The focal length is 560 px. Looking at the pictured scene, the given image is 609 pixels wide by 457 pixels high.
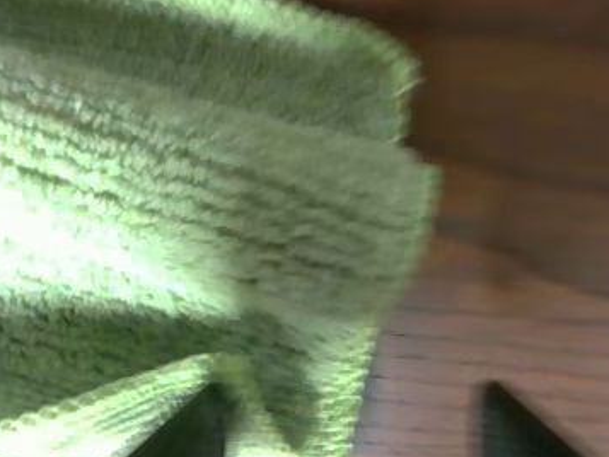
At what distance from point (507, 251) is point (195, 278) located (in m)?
0.061

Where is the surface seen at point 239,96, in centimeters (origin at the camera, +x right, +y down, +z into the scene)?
(-1.1, -2.4, 9.9)

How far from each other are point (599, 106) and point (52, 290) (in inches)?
4.30

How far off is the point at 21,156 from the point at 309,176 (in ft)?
0.161

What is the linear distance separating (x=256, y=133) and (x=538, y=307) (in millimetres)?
68

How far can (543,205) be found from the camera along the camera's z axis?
0.105 metres

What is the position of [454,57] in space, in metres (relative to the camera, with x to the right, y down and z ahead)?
(0.027, -0.031, 0.097)

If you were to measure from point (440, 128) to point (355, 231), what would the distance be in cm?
2.5

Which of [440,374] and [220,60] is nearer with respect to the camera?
[220,60]

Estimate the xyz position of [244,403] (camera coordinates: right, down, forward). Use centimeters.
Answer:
(-1.2, 3.6, 11.5)

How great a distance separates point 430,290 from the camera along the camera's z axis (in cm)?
11.3

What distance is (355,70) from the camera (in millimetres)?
97

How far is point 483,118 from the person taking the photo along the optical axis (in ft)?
0.330

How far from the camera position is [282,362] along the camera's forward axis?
0.111m

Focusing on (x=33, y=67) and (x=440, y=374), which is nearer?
(x=33, y=67)

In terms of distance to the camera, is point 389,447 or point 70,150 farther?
point 389,447

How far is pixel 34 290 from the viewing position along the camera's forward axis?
11.0cm

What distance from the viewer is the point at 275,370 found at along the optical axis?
11.2 centimetres

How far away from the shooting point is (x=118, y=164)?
0.097 m

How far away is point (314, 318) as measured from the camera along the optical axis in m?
0.106

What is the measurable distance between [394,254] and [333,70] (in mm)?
35
